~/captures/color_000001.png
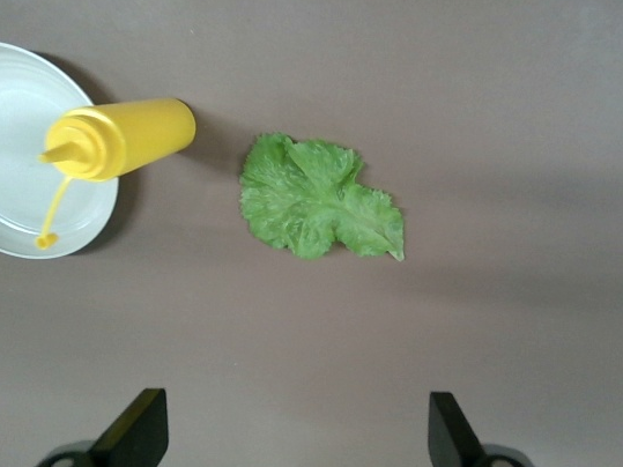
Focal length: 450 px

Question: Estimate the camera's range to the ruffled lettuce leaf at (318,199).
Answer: 41.4 cm

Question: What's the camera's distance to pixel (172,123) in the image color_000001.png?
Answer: 36.6 cm

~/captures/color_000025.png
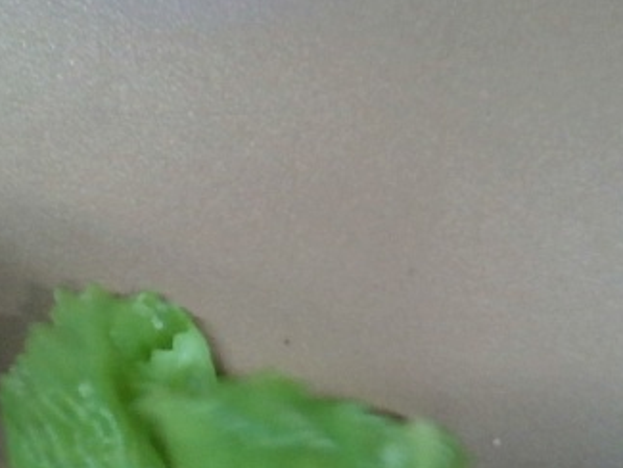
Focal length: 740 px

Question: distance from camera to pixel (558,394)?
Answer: 15.2 cm

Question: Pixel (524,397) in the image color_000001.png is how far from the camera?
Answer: 46.8 cm

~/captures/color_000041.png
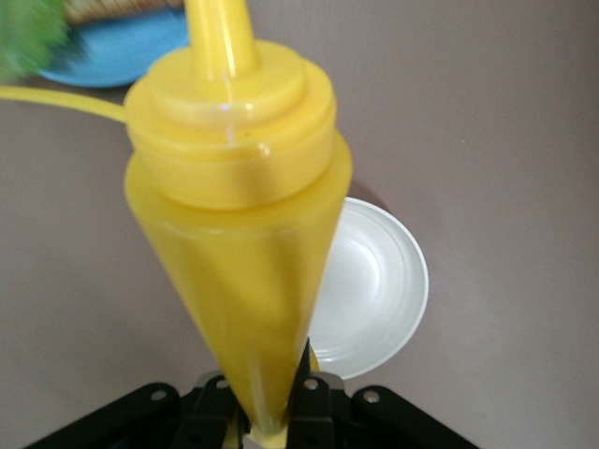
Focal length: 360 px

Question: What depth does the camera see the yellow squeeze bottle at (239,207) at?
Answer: 9.1 cm

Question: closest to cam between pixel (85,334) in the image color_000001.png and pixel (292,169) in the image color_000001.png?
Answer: pixel (292,169) in the image color_000001.png

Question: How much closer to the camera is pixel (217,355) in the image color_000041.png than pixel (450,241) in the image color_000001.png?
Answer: 30.9 cm

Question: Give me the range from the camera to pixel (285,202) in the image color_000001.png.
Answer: 42.0 cm

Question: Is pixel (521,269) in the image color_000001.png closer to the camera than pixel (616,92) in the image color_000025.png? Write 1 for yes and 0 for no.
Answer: 0

